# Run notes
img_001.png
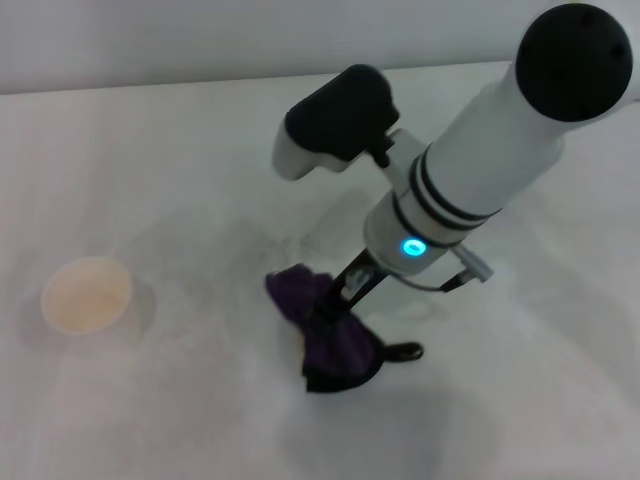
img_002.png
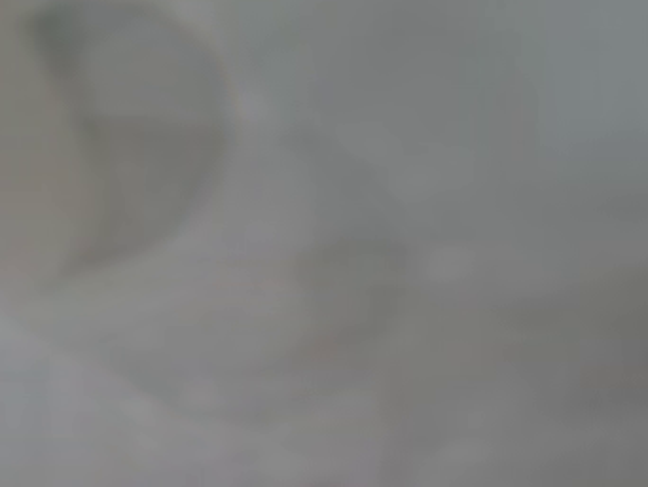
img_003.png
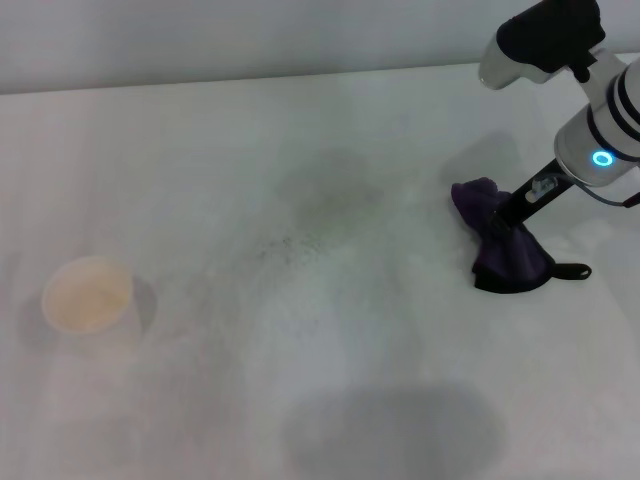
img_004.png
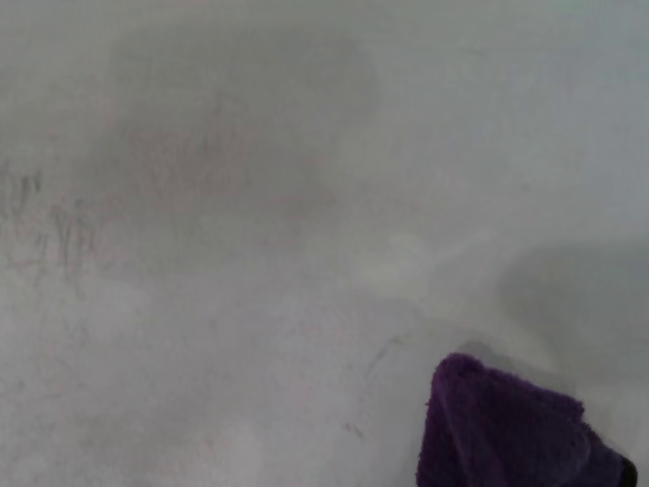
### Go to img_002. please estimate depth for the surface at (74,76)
Roughly 290 millimeters

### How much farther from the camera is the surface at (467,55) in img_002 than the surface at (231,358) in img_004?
53 millimeters

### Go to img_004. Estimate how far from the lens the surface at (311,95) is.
Roughly 251 millimeters

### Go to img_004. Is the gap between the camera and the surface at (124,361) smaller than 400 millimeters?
Yep

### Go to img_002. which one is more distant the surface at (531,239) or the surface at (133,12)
The surface at (133,12)

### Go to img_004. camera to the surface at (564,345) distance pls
Roughly 221 millimeters

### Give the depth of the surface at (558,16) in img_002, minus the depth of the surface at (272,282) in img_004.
45 millimeters

